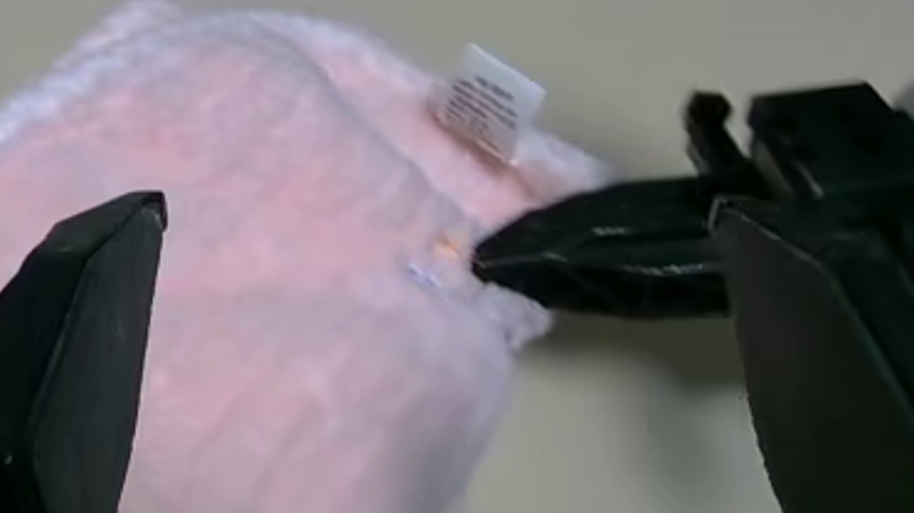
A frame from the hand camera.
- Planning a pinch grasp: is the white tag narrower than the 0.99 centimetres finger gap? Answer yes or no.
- no
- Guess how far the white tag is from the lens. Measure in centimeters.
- about 27.3 centimetres
